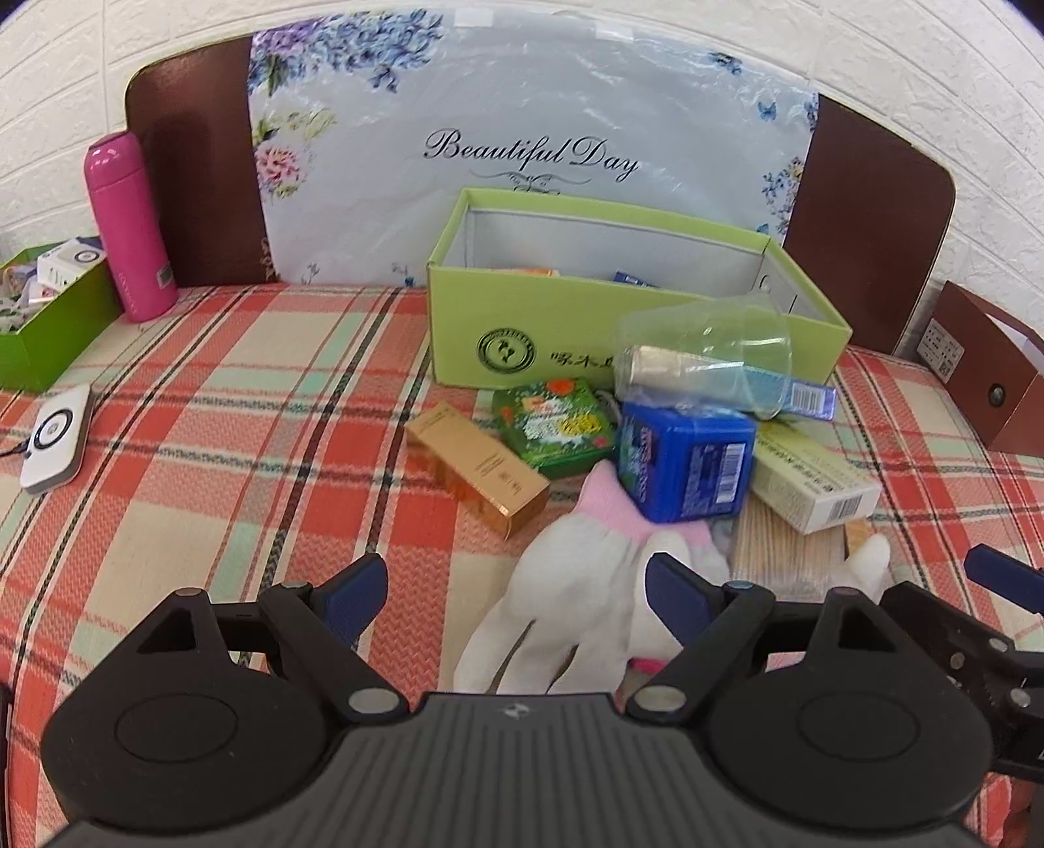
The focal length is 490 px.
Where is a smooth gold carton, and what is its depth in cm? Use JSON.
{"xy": [483, 470], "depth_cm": 24.5}
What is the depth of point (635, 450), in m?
0.242
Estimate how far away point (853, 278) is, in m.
0.389
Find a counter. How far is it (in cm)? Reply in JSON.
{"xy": [261, 418], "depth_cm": 28.5}
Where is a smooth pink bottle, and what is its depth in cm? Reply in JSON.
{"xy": [128, 222], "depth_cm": 30.5}
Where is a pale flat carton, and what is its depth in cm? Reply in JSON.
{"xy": [810, 483], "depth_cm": 21.0}
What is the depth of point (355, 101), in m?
0.302
